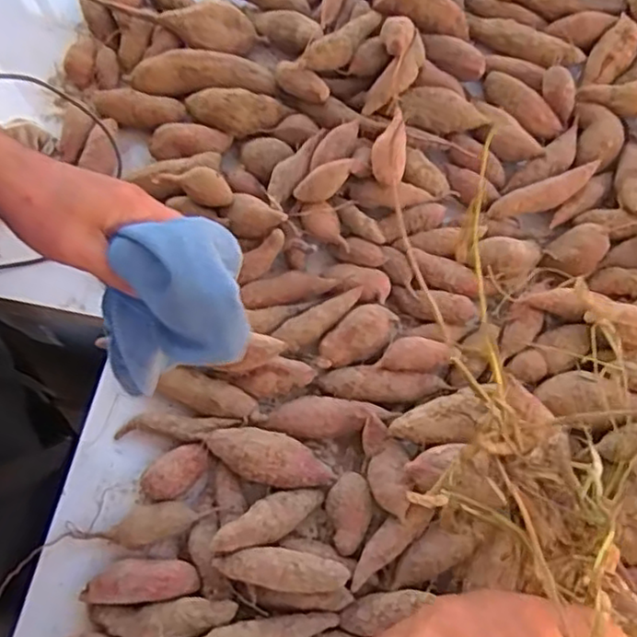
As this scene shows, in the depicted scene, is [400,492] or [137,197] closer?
[137,197]

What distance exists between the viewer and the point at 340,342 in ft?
2.355

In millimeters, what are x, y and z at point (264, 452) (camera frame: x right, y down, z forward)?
(-53, 133, 665)

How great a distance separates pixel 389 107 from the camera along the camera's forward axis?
2.616 ft

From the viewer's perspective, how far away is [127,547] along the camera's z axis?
0.683 meters

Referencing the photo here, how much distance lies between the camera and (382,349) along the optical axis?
2.335 ft

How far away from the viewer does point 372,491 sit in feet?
2.166

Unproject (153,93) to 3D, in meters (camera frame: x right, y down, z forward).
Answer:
(-0.208, -0.284, 0.841)

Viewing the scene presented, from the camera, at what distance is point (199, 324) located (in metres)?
0.413

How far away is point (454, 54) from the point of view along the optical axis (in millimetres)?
827

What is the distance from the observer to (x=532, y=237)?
2.529ft

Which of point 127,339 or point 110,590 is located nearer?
point 127,339

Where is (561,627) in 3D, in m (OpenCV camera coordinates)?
(0.174, 0.222, 0.474)

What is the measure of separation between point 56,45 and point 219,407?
1.113 meters

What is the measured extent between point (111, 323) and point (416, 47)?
1.774ft

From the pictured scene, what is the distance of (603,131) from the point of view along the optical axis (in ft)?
2.597

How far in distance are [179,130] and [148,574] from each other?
0.505 meters

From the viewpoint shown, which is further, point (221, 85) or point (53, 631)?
point (221, 85)

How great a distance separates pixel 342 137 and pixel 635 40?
0.411m

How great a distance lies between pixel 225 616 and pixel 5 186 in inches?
16.60

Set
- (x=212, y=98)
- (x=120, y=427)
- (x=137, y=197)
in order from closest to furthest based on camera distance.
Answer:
(x=137, y=197) < (x=120, y=427) < (x=212, y=98)

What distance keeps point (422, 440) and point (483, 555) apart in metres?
0.129

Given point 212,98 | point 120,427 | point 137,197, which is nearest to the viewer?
point 137,197
